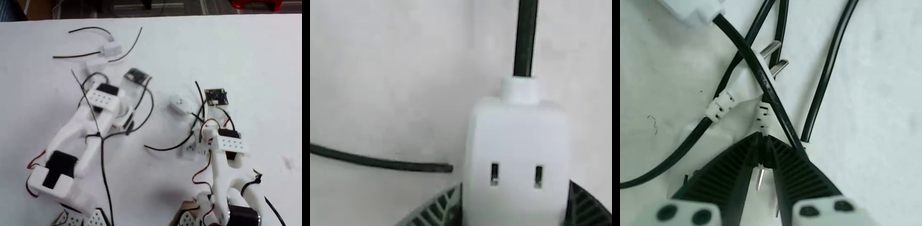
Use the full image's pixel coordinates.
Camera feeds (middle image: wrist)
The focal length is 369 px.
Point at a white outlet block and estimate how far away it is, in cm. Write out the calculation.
Pixel: (515, 177)
Edges: (463, 171), (568, 175)
Span in the image = √((568 − 463)² + (175 − 171)²) = 105 px
True span ≈ 3.0 cm
Depth = focal length × true span ÷ span in the image = 369 × 3.0 ÷ 105 = 10.5 cm
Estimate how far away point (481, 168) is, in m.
0.104
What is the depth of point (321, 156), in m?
0.143
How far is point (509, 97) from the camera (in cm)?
10.4
